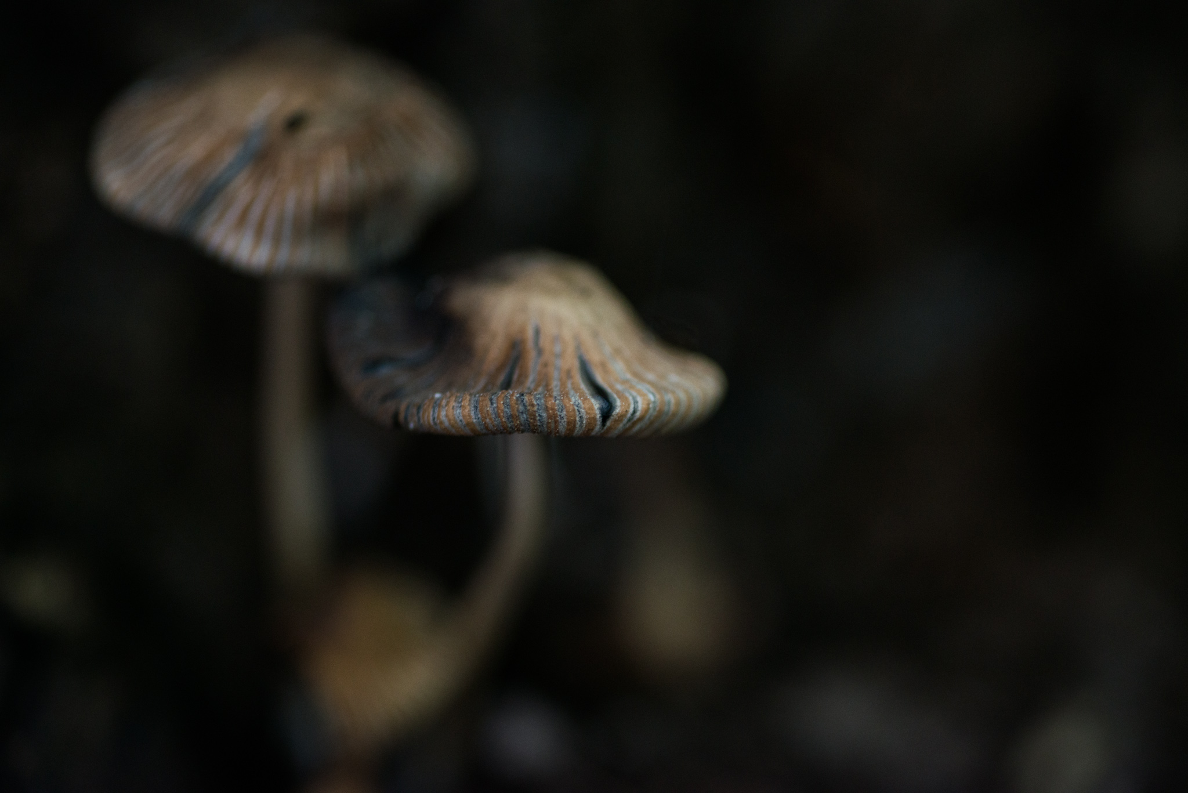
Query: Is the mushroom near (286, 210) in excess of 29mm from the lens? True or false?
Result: True
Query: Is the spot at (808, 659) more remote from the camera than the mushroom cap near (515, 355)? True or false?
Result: True
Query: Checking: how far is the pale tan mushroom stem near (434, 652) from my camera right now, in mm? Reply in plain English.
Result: From the viewpoint of this photo, the pale tan mushroom stem near (434, 652) is 66mm away.
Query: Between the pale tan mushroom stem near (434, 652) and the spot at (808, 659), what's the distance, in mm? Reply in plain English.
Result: The vector from the pale tan mushroom stem near (434, 652) to the spot at (808, 659) has a length of 33mm.
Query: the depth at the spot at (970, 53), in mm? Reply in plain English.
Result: From the viewpoint of this photo, the spot at (970, 53) is 71mm away.
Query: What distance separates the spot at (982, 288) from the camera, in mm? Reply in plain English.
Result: The spot at (982, 288) is at a depth of 77mm.
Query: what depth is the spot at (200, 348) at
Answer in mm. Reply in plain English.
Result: From the lens, the spot at (200, 348) is about 70mm away.
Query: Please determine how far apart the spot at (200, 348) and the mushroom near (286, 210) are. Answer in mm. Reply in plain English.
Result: The mushroom near (286, 210) lies at a distance from the spot at (200, 348) of about 23mm.
